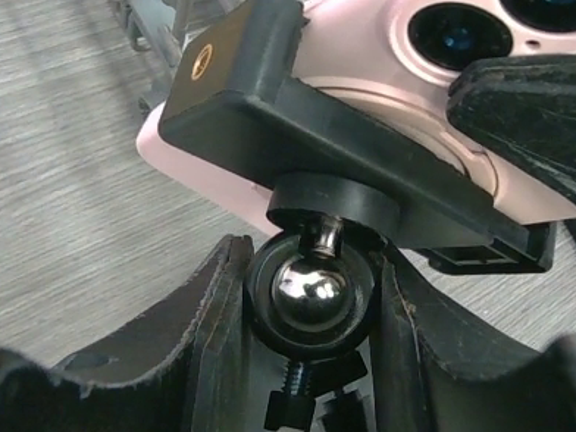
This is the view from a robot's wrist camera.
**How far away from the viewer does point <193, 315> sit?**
3.6 inches

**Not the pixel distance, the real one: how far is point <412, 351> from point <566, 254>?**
12.8 inches

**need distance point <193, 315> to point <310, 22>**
2.0 inches

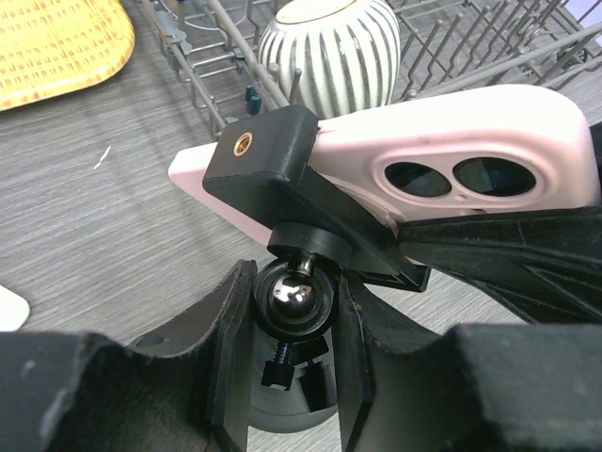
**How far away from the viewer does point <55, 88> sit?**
11.4 inches

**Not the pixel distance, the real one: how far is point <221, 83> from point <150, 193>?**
5.1 inches

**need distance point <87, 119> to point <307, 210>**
11.4 inches

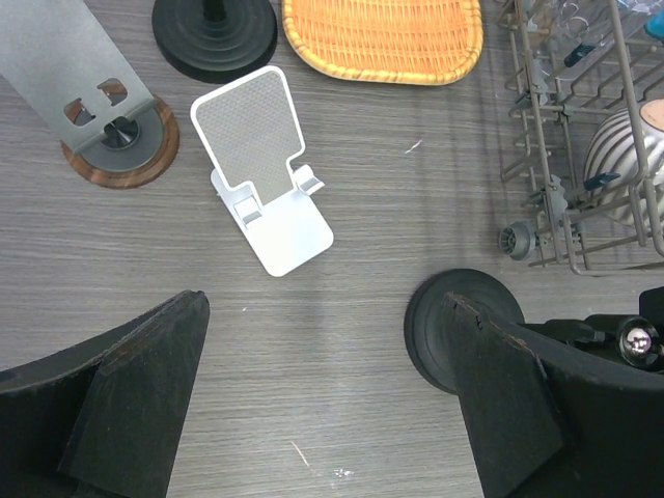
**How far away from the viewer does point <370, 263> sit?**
14.4 inches

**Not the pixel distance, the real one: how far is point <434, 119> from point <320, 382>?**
10.7 inches

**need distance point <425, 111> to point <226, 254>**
9.3 inches

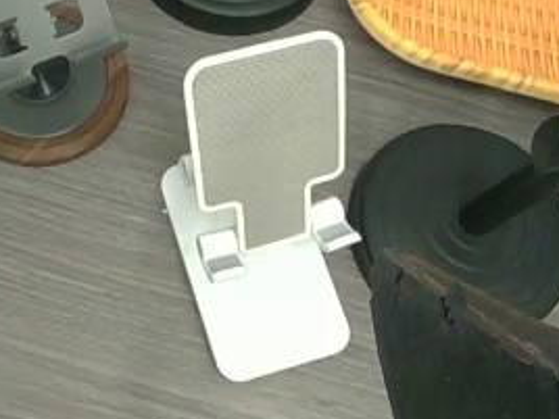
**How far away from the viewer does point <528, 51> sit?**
18.2 inches

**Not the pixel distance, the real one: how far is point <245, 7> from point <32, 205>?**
6.1 inches

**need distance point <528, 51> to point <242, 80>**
8.5 inches

